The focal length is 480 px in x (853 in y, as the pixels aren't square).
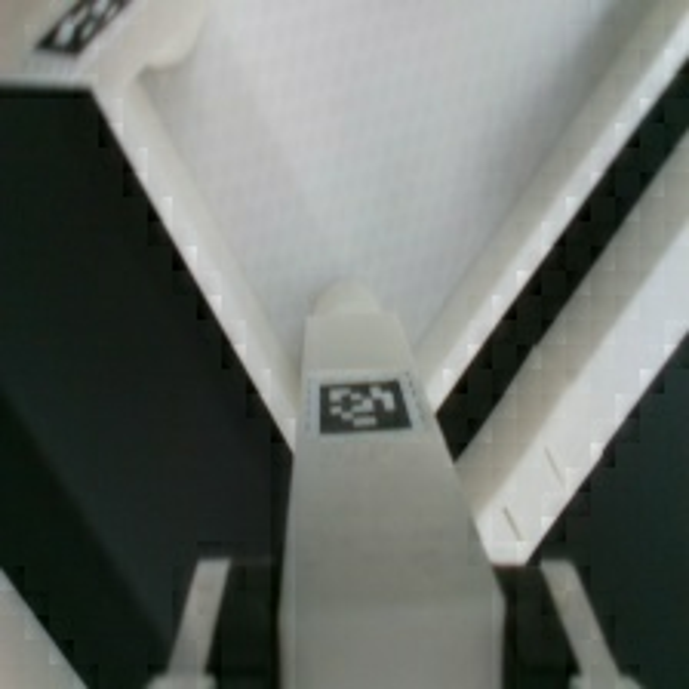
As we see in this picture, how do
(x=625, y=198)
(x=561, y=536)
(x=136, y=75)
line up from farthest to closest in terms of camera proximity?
(x=561, y=536)
(x=625, y=198)
(x=136, y=75)

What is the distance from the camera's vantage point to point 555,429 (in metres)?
0.18

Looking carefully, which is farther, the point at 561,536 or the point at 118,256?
the point at 561,536

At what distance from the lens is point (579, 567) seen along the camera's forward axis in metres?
0.23

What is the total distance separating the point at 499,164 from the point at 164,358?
14.1 centimetres

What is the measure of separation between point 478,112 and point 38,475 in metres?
0.20

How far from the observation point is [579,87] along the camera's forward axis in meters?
0.19

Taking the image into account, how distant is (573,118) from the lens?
191mm

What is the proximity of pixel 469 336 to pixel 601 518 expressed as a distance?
0.10m

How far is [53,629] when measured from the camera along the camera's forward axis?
0.696 feet

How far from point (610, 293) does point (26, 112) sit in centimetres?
22.2

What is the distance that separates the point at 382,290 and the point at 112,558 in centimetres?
13.2

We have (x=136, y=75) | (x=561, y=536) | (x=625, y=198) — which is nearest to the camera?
(x=136, y=75)

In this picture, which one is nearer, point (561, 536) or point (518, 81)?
point (518, 81)

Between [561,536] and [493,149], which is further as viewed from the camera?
[561,536]

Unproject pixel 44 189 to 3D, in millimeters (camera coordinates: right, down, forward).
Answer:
(-116, -32, 186)

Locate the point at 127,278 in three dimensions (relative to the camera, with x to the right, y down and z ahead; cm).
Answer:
(-8.8, -1.3, 19.2)

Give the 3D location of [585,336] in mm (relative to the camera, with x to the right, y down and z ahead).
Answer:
(90, 0, 185)

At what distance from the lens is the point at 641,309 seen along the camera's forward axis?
0.18m

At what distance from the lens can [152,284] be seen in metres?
0.19

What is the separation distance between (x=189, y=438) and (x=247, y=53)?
91mm

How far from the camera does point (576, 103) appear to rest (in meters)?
0.19

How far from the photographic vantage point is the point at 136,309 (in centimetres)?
19.4
